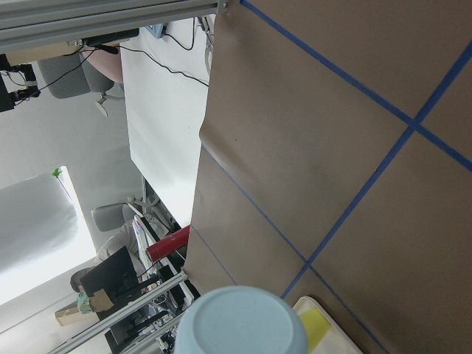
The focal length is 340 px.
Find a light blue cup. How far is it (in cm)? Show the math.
Pixel: (234, 320)
Edges: (181, 320), (300, 320)
Size in pixels = 300 − 181 = 119 px
Physical size ≈ 5.6 cm
Depth = focal length × physical size ÷ size in pixels = 340 × 5.6 ÷ 119 = 16.0 cm
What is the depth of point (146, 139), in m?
1.508
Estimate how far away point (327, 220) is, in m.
0.618
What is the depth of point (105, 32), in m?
0.487
